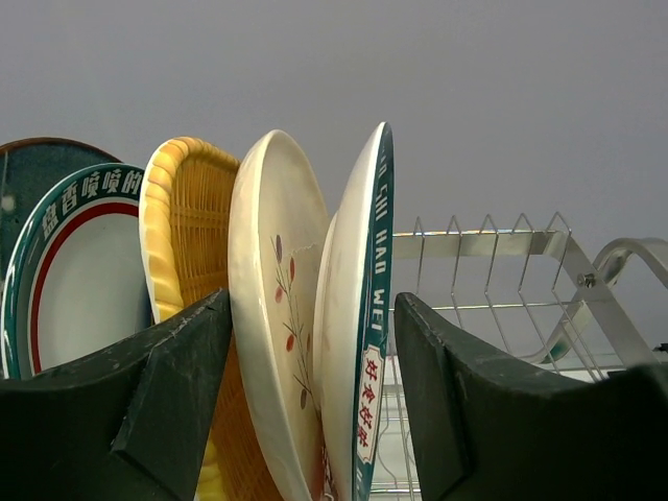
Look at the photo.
Say the depth of the point at 295,235.
A: 222 millimeters
B: 122 millimeters
=> A
I'd like the distance from the camera to the point at 564,53.
A: 573 millimeters
B: 371 millimeters
=> B
What's the extra depth of the point at 111,86 beyond the point at 74,311?
A: 183 millimeters
B: 89 millimeters
=> A
Give the 3D distance separating the point at 290,418 and the point at 111,86.
A: 1300 millimeters
B: 692 millimeters
C: 368 millimeters
=> C
Need the farther of the point at 117,288 and the point at 290,418 from the camera.
A: the point at 290,418
B: the point at 117,288
=> B
Where along the depth axis is the point at 434,223, counting from the camera?
A: 494 millimeters
B: 314 millimeters
=> A
What is the Euclidean distance between the point at 117,288 and the point at 434,223?
A: 221 millimeters
B: 369 millimeters
=> B
